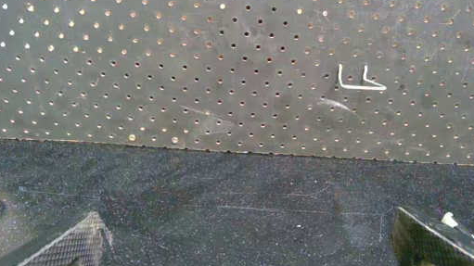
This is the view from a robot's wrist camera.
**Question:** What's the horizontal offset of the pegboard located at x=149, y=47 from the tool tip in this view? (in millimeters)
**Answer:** My estimate is 111 mm left.

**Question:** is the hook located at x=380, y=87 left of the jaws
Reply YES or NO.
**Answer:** NO.

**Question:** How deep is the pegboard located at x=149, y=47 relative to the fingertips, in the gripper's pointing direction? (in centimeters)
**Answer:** 24.1 cm.

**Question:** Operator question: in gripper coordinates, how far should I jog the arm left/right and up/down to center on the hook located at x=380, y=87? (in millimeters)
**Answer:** You'd move 140 mm right and 45 mm down.

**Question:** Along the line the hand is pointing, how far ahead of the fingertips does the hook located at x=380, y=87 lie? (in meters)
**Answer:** Approx. 0.249 m.

